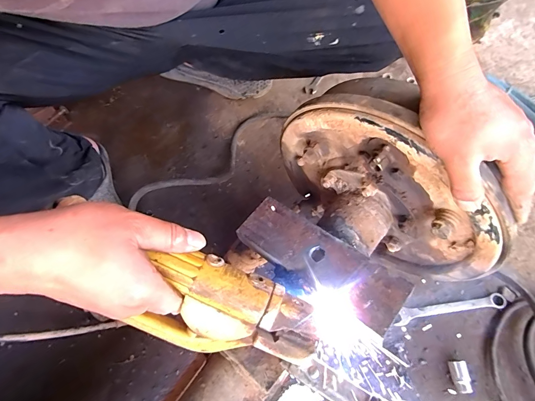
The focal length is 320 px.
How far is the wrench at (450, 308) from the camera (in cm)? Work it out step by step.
Edge pixels: (399, 317), (506, 298)
Real size across the view ≈ 17.5 cm
Size in the image = √((506 - 399)² + (317 - 298)²) = 109 px
Distance = focal length · real size / size in the image = 320 · 17.5 / 109 = 51.4 cm
